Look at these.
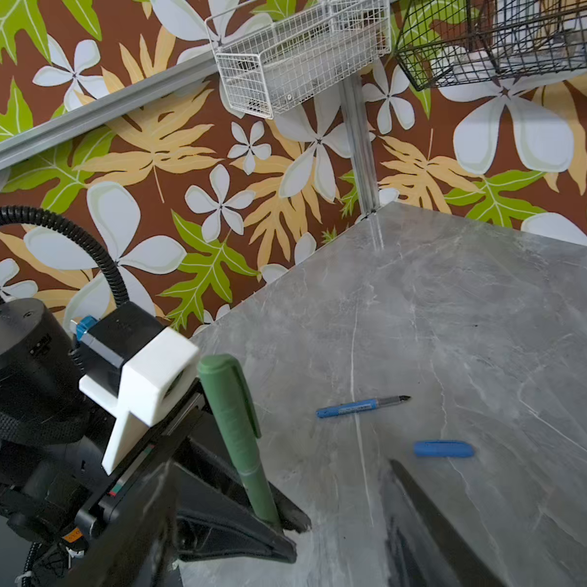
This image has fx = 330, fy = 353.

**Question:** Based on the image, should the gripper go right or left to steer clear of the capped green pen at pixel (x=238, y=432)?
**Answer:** right

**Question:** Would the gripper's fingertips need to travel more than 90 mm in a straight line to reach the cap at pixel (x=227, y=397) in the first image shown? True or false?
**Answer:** False

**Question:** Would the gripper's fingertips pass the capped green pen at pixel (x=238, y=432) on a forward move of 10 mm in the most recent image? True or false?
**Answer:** False

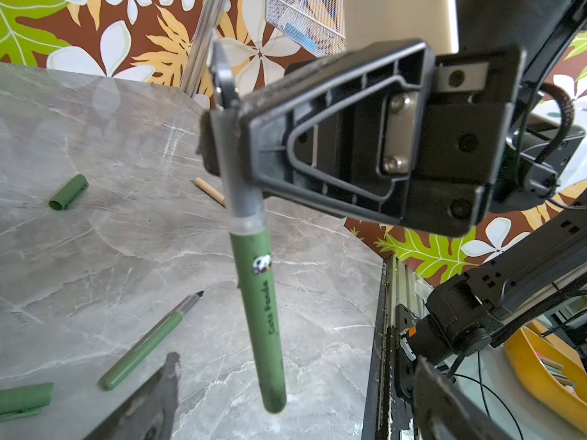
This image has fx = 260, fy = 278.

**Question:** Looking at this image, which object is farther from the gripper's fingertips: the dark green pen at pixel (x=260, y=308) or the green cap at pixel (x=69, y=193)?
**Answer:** green cap

